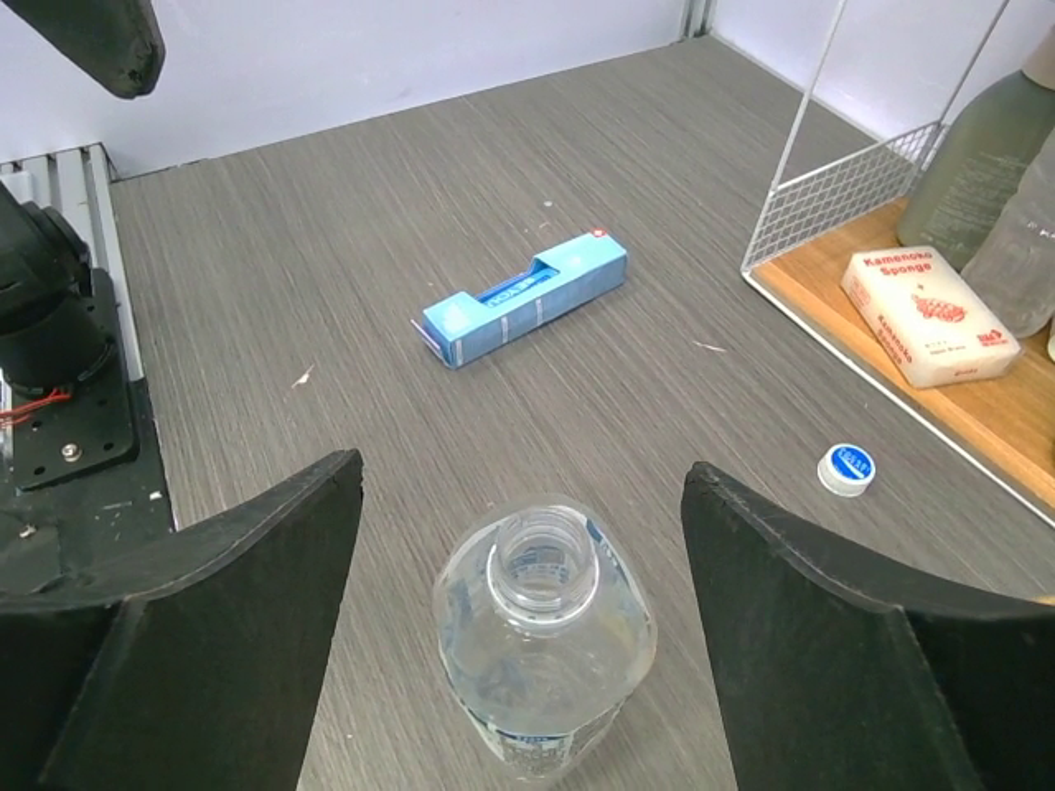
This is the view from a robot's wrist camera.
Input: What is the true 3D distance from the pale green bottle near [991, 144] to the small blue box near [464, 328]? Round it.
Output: The distance is about 38 cm.
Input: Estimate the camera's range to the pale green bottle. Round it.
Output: Looks like 43 cm.
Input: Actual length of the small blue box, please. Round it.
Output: About 17 cm.
